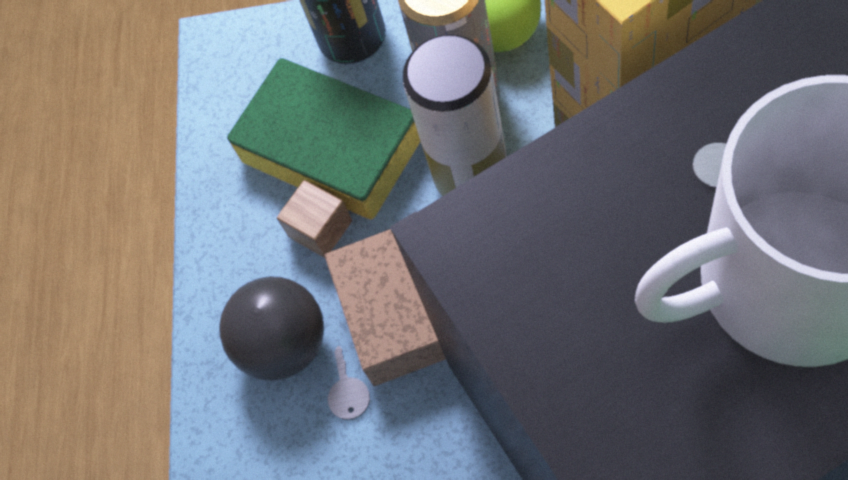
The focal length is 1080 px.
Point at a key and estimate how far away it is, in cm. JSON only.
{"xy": [347, 393], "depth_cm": 69.5}
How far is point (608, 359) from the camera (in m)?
0.46
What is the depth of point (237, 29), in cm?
83.4
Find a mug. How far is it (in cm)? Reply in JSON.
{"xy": [790, 216], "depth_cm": 47.0}
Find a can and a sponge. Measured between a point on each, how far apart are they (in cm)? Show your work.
Can: pixel (454, 108), depth ≈ 62.2 cm
Sponge: pixel (325, 136), depth ≈ 74.0 cm
Difference in the image plane ≈ 8.6 cm
Depth difference = 74.0 - 62.2 = 11.8 cm
Total distance = sqrt(difference in the image plane^2 + depth difference^2) = sqrt(8.6^2 + 11.8^2) = 14.6 cm
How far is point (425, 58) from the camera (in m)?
0.64
